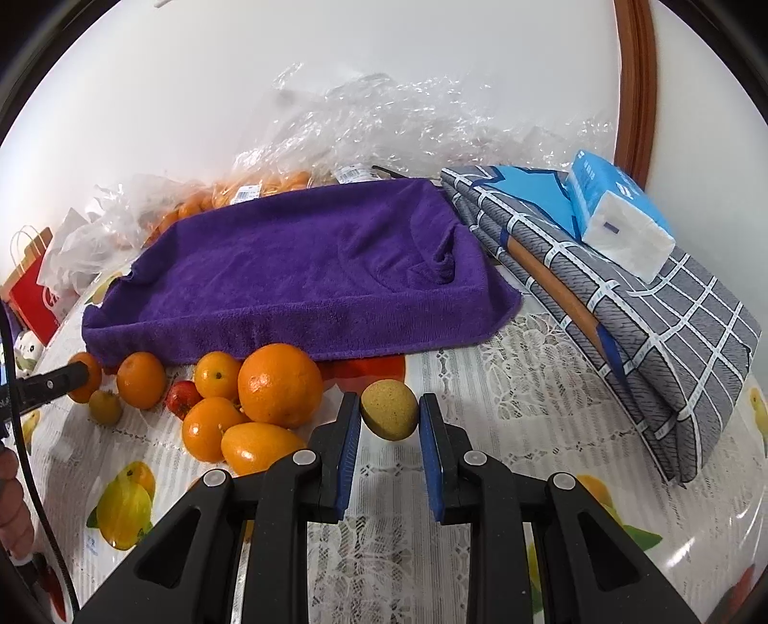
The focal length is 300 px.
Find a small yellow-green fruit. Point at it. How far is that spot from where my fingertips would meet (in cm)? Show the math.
Where the fingertips would meet: pixel (391, 408), depth ~ 12.9 cm
Small yellow-green fruit: pixel (389, 408), depth ~ 10.9 cm
Ahead = object depth - fingertip depth = 10.9 - 12.9 = -2.0 cm
Right of the fingertips ~ -0.1 cm
Down from the fingertips ~ -0.6 cm
Straight-line distance = sqrt(ahead**2 + right**2 + down**2) = sqrt((-2.0)**2 + (-0.1)**2 + (-0.6)**2) = 2.1 cm
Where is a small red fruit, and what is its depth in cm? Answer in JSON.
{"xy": [183, 397], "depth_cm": 13.7}
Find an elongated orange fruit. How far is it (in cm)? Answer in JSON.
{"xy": [259, 448], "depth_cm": 10.6}
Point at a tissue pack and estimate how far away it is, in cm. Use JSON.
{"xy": [619, 221], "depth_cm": 17.4}
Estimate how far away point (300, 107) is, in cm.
35.0
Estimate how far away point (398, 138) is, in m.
0.36
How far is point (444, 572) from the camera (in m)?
0.09
